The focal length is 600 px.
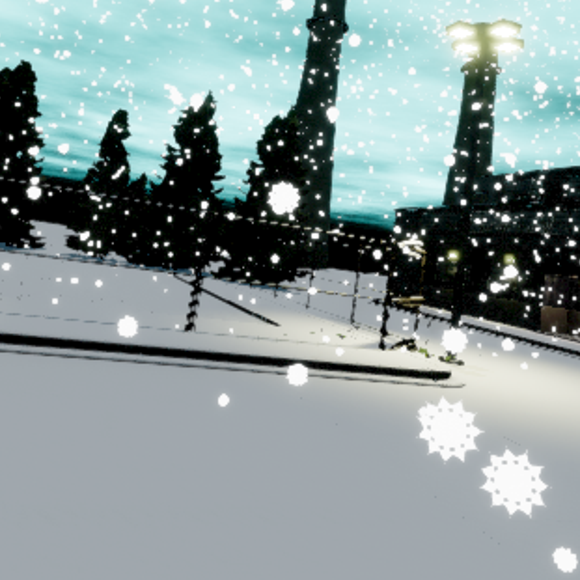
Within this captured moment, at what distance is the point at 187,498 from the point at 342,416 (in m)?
4.54

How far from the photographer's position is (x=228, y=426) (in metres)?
8.85

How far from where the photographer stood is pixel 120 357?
11866mm

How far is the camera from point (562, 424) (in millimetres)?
12570

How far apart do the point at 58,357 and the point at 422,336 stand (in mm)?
16959

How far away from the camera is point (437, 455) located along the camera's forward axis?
29.8 feet

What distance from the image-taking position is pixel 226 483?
6.81m

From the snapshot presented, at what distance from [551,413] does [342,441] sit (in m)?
6.58

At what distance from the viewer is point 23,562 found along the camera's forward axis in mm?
4739

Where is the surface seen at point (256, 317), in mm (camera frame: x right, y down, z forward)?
(-1216, 820, 21792)

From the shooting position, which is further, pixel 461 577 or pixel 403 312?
pixel 403 312

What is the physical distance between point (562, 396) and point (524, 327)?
23.4 metres

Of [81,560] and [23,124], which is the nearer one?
[81,560]

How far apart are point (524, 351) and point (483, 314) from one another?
16328mm

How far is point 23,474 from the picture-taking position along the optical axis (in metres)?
6.19

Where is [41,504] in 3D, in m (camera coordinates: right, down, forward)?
(-2.19, 1.81, 5.66)

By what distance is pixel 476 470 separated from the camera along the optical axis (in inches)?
342

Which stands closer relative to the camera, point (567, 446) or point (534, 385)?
point (567, 446)

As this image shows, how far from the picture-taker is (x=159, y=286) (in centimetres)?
2889

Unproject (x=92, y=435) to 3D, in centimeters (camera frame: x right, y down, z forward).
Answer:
(-239, 167, 759)

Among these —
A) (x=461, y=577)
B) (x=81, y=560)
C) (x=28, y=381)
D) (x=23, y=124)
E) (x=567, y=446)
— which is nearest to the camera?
(x=81, y=560)

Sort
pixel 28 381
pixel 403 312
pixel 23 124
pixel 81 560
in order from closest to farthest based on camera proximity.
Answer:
pixel 81 560, pixel 28 381, pixel 403 312, pixel 23 124

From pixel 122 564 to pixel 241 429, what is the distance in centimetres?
389
